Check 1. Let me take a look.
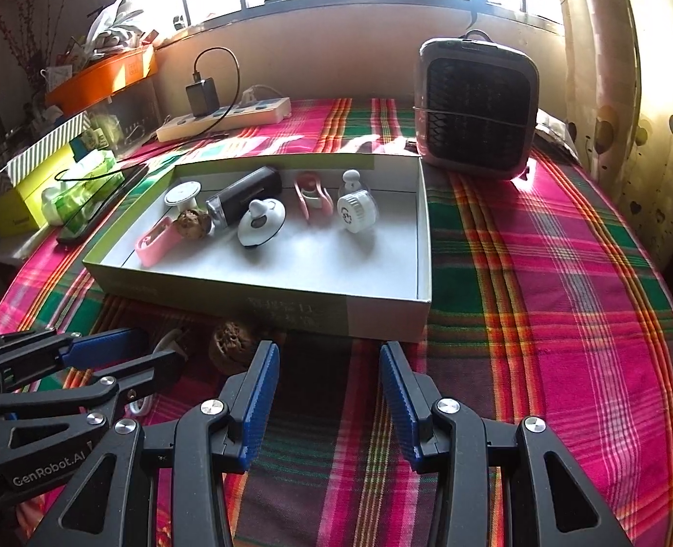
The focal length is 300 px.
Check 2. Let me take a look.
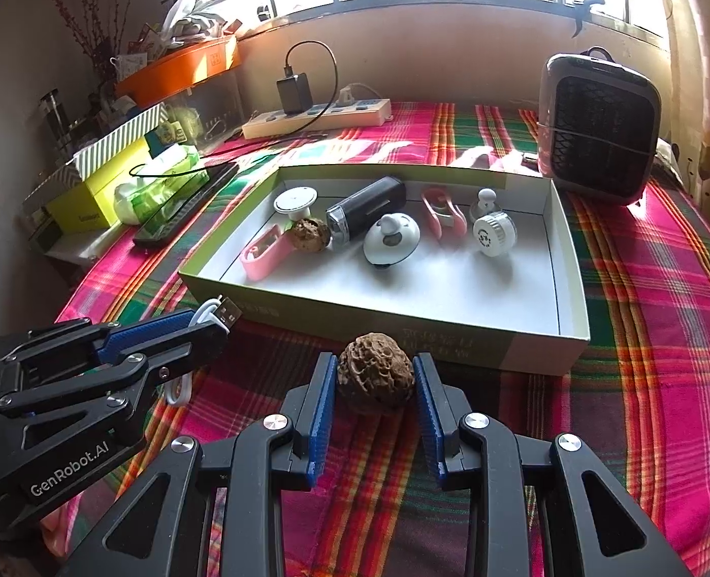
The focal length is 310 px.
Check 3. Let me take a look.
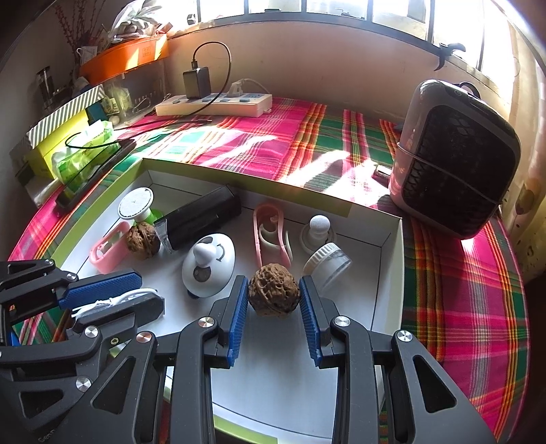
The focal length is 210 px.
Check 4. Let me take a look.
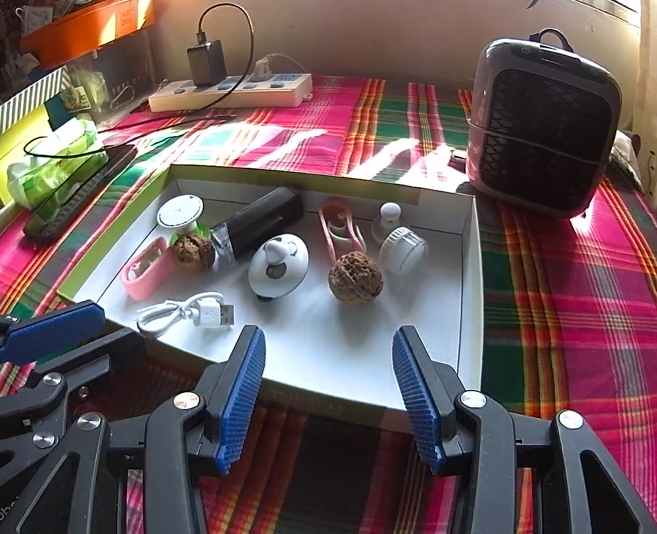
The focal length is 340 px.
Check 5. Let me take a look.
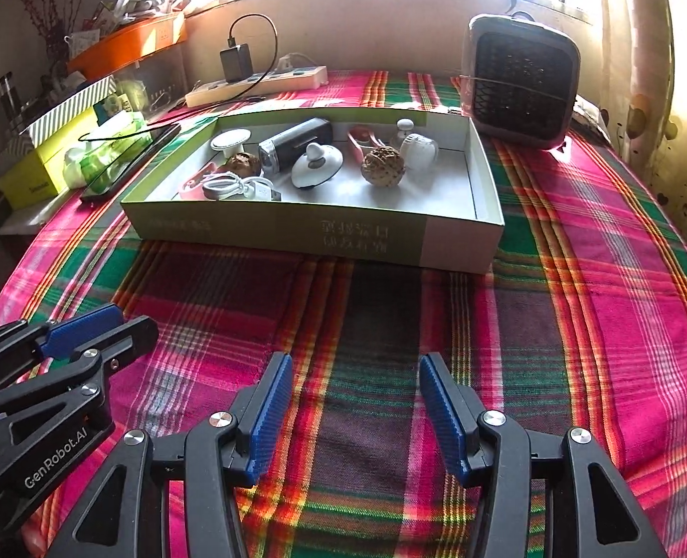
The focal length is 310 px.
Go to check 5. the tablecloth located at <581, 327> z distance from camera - 12.5 cm
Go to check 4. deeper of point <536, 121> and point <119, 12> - point <119, 12>
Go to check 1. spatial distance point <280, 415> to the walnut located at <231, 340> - 4.3 cm
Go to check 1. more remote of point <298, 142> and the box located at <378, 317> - point <298, 142>
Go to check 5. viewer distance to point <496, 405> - 10.9 cm
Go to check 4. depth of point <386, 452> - 14.2 cm
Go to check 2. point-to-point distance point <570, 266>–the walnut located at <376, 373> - 12.7 cm
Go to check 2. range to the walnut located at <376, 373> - 10.1 cm
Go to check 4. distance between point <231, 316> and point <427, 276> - 11.9 cm
